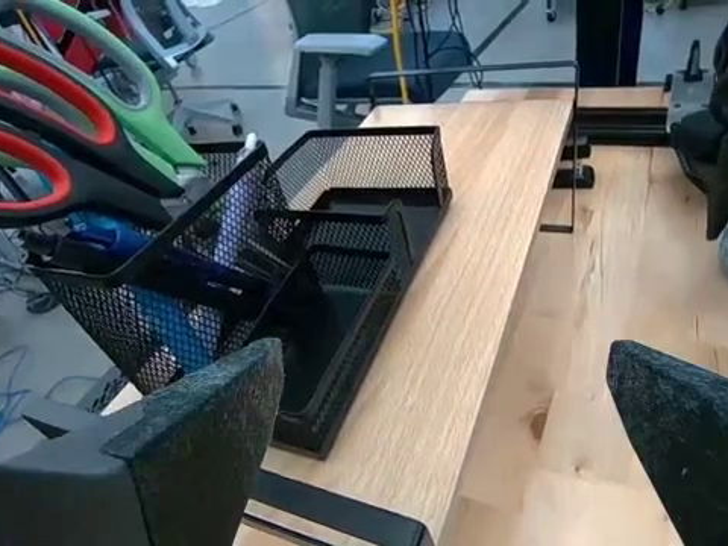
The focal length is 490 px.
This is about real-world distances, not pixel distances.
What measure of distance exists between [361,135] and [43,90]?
0.652 feet

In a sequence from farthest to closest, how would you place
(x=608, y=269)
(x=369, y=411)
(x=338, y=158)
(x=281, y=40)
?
(x=281, y=40)
(x=608, y=269)
(x=338, y=158)
(x=369, y=411)

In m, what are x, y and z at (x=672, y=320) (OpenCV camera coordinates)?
(0.264, 0.041, 0.396)

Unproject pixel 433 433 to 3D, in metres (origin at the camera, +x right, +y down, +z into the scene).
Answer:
(0.031, 0.071, 0.216)

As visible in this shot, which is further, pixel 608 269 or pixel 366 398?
pixel 608 269

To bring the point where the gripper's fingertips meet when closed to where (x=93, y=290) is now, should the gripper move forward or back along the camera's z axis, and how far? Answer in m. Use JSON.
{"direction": "forward", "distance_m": 0.083}

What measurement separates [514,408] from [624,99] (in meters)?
0.555

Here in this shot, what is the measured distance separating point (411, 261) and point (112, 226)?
6.26 inches

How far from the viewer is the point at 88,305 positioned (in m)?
0.201

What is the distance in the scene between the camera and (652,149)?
0.594 metres

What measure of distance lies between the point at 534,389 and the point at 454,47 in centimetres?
120.8

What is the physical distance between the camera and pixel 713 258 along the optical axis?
436 millimetres

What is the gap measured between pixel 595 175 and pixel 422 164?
1.136ft

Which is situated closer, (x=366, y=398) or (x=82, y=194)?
(x=82, y=194)

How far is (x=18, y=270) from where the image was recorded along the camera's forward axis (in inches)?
87.02

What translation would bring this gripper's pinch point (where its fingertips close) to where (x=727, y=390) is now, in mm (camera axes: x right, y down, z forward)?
(39, -1, -35)

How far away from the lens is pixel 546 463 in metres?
0.336

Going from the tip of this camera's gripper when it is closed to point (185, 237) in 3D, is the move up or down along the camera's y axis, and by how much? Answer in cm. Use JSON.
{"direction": "up", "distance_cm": 3.5}

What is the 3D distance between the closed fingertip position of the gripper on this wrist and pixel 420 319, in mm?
163

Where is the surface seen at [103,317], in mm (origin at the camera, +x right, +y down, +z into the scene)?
(-104, 18, 205)

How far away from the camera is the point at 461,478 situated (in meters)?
0.201

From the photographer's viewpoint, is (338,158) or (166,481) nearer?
(166,481)

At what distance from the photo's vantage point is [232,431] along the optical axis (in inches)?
3.28

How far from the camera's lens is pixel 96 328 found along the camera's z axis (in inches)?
8.32

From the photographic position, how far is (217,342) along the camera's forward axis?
0.787 feet

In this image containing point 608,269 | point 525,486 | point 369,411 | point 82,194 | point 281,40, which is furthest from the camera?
point 281,40

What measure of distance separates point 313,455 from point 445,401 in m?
0.064
